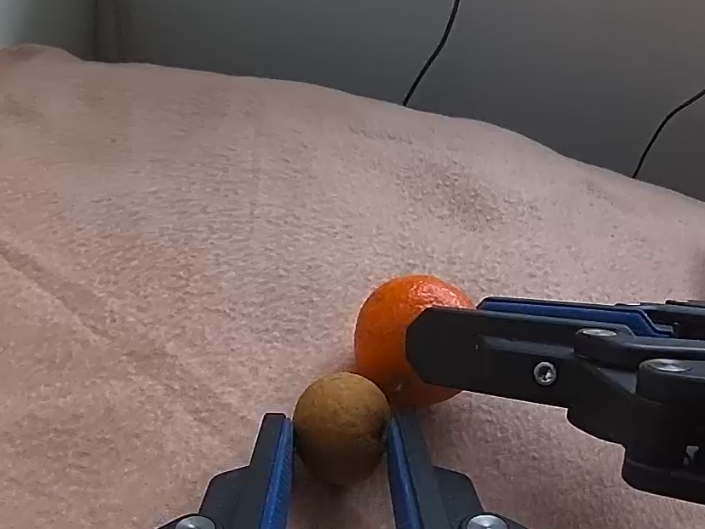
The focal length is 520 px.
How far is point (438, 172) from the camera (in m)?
0.23
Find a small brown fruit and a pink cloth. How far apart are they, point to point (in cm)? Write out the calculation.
Small brown fruit: at (343, 411), depth: about 12.0 cm
Pink cloth: at (60, 314), depth: about 14.2 cm
Offset across the image: about 8.8 cm
Depth offset = 14.2 - 12.0 = 2.2 cm
Straight-line distance = sqrt(offset across the image^2 + depth offset^2) = sqrt(8.8^2 + 2.2^2) = 9.1 cm
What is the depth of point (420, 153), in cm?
23.8
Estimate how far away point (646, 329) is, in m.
0.11
